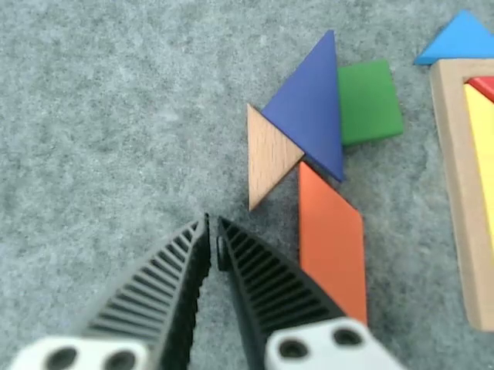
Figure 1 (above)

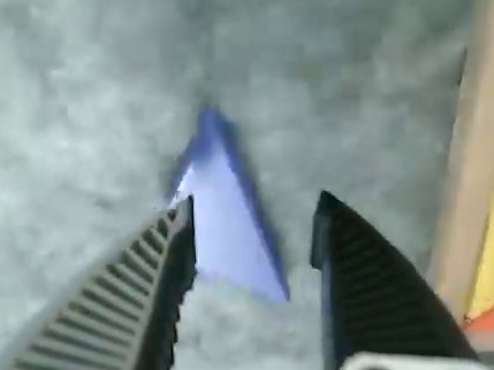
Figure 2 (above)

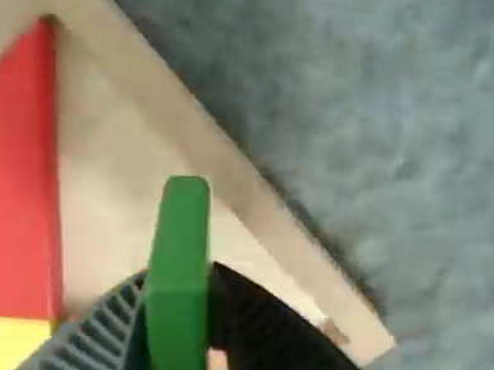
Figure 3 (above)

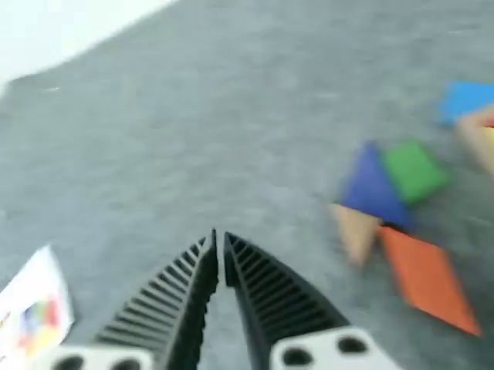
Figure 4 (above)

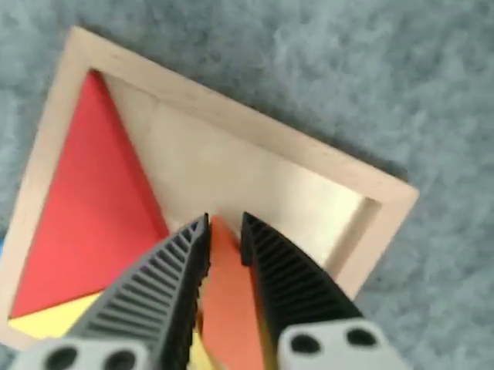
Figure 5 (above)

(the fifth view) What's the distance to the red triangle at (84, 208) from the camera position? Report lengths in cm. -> 11.7 cm
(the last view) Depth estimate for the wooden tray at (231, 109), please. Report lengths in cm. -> 10.5 cm
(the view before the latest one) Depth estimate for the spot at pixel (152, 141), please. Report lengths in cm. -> 34.3 cm
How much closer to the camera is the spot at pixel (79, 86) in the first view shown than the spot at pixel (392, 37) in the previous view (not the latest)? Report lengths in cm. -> 12.5 cm
